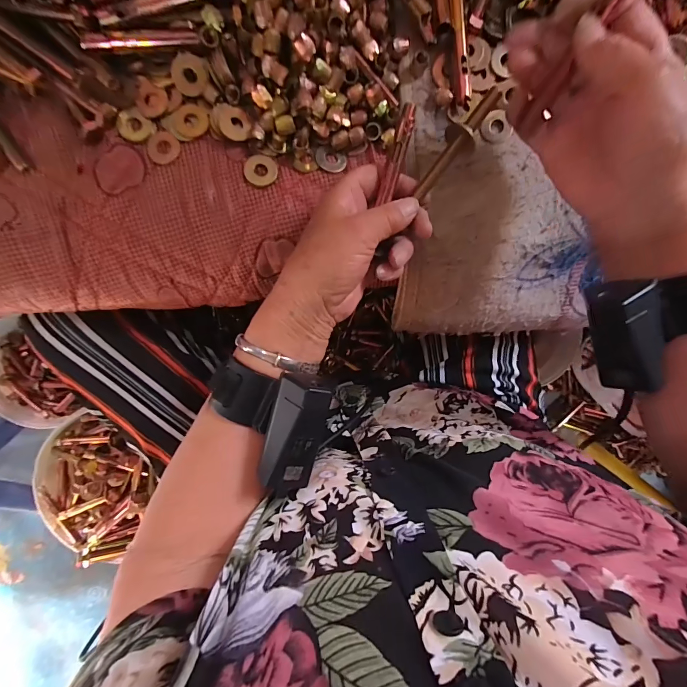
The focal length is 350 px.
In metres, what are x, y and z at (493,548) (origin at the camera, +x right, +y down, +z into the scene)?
(0.075, 0.103, 0.176)

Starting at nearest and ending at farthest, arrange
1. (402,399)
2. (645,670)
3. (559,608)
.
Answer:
(645,670), (559,608), (402,399)

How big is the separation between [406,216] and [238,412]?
0.173 meters

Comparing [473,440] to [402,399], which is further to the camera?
[402,399]

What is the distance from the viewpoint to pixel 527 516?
18.1 cm

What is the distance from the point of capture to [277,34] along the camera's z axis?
0.241 metres

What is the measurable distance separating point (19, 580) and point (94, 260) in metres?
0.885

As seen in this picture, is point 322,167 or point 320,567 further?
point 322,167

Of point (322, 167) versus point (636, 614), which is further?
point (322, 167)

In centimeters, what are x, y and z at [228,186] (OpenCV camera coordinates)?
(-8.7, -11.9, 26.9)

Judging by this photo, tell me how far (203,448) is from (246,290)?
13.3 cm

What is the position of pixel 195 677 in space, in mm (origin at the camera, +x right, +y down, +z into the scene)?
(-64, 145, 153)

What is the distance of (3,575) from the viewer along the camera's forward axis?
0.752 m

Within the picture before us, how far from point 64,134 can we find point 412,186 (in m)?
0.262

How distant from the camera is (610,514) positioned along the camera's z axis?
7.17 inches

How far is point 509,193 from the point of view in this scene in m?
0.283

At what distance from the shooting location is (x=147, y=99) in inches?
10.42

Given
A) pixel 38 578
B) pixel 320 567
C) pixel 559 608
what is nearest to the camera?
pixel 559 608

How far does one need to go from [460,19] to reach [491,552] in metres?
0.352

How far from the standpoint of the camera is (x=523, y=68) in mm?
222

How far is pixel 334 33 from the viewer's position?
0.243m

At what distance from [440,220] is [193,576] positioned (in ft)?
0.967

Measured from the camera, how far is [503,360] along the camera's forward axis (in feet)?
1.215
